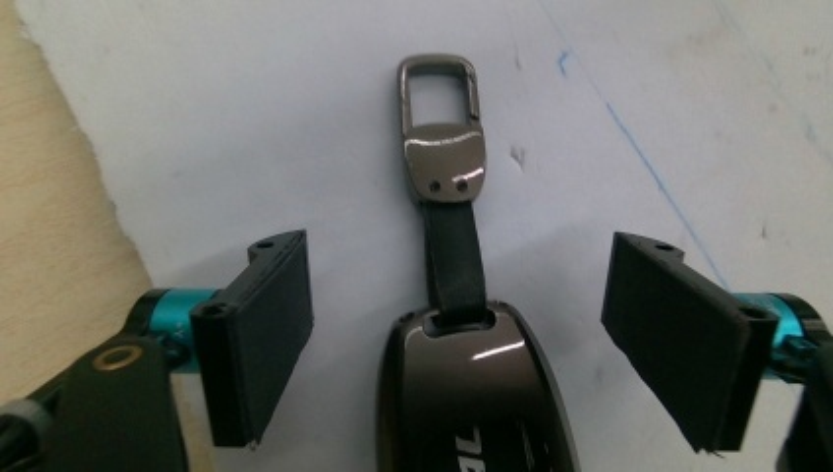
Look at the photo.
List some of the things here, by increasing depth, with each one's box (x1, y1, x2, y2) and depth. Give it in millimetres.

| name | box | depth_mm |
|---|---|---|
| black car key fob | [377, 55, 580, 472] | 85 |
| white paper sheet | [18, 0, 833, 472] | 111 |

